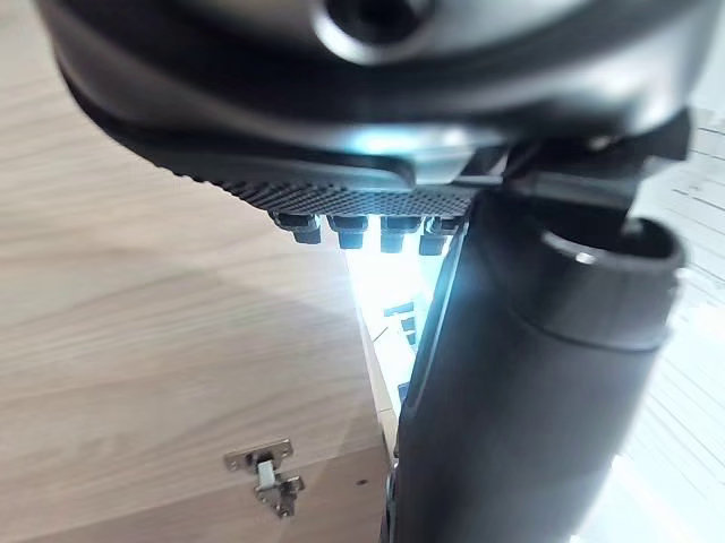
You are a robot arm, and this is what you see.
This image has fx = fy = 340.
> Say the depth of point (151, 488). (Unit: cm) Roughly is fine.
Roughly 29 centimetres
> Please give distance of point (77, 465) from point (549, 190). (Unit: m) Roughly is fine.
Roughly 0.38 metres
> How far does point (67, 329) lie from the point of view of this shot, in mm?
Roughly 229 millimetres
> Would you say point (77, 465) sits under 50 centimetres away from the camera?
Yes
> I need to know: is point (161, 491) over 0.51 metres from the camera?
No
